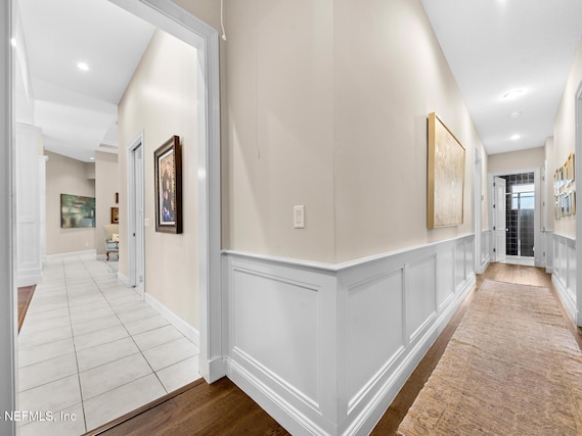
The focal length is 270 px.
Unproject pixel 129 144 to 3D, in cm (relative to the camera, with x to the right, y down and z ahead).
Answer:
(-250, -114, 416)

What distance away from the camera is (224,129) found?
1.89 metres

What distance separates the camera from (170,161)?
2752mm

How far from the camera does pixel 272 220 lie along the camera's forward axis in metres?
1.56

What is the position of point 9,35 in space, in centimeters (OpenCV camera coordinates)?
(-114, -74, 109)

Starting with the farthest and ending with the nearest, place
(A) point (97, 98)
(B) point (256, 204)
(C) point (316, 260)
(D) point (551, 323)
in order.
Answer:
(A) point (97, 98)
(D) point (551, 323)
(B) point (256, 204)
(C) point (316, 260)

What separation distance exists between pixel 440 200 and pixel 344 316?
1.80m

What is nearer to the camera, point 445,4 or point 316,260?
point 316,260

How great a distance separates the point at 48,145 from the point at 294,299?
9282mm

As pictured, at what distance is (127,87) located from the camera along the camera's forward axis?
4.29 metres

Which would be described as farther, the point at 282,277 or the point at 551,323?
the point at 551,323

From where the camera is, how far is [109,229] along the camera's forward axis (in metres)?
7.50

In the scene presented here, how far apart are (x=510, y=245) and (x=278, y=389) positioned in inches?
361

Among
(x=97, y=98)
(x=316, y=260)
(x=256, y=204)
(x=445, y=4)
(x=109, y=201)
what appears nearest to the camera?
(x=316, y=260)

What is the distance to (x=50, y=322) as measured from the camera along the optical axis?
2.90 meters

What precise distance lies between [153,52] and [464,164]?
428cm

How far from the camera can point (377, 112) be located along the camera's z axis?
1.59 m

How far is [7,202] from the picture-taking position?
1081 mm

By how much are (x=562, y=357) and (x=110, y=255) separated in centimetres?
899

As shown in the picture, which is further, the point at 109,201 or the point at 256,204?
the point at 109,201

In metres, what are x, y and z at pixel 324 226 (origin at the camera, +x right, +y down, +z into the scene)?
(0.16, 0.04, 1.28)

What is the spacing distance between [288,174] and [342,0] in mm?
864

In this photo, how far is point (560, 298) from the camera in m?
3.69
